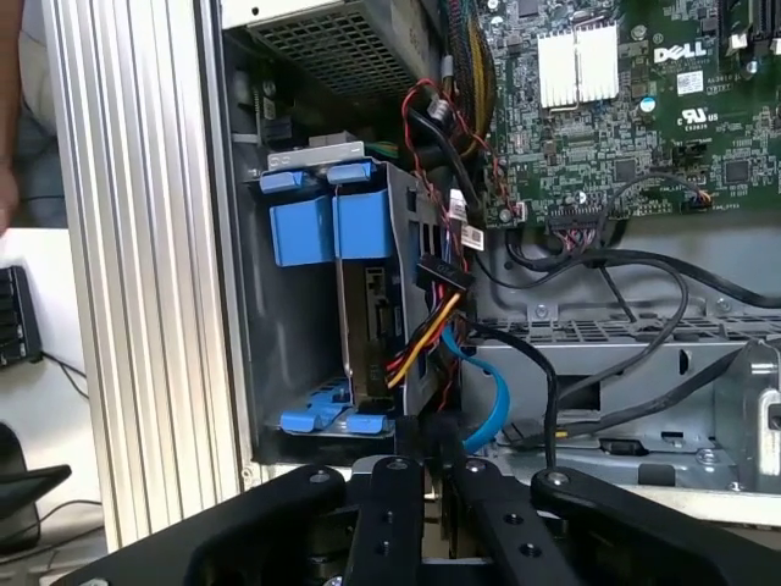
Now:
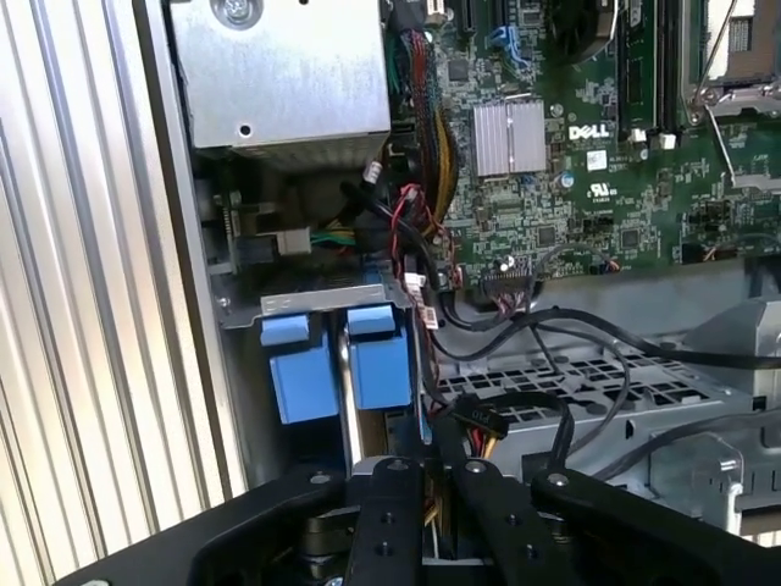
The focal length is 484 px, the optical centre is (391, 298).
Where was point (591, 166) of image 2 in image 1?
[682, 90]
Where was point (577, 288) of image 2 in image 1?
[670, 234]
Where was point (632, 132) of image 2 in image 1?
[730, 41]
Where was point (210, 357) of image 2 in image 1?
[220, 194]
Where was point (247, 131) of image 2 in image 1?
[256, 12]
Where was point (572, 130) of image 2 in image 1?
[659, 52]
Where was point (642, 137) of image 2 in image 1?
[741, 43]
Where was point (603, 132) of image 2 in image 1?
[699, 50]
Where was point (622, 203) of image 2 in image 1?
[726, 129]
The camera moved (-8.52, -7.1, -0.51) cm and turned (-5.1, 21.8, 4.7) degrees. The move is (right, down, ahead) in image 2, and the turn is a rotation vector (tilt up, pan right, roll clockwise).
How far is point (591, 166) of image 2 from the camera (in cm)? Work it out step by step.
Same point in image 1: (682, 90)
Lens distortion: small
With the camera's turn undone = (682, 90) rotated by (5.1, -21.8, -4.7) degrees = (459, 54)
Parallax in x = 459 - 591 = -132 px
Pixels from centre = 459 - 391 = 68 px
Depth = (focal length * move right - pixels from centre * move ahead) / parallax = (484 * (-8.52) - 68 * (-0.51)) / (-132) = (-4123.68 - (-34.68)) / (-132) = -4089 / (-132) = 31.0 cm
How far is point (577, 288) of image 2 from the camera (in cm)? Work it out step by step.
Same point in image 1: (670, 234)
Lens distortion: small
With the camera's turn undone = (670, 234) rotated by (5.1, -21.8, -4.7) degrees = (456, 187)
Parallax in x = 456 - 577 = -121 px
Pixels from centre = 456 - 391 = 65 px
Depth = (focal length * move right - pixels from centre * move ahead) / parallax = (484 * (-8.52) - 65 * (-0.51)) / (-121) = (-4123.68 - (-33.15)) / (-121) = -4090.53 / (-121) = 33.8 cm
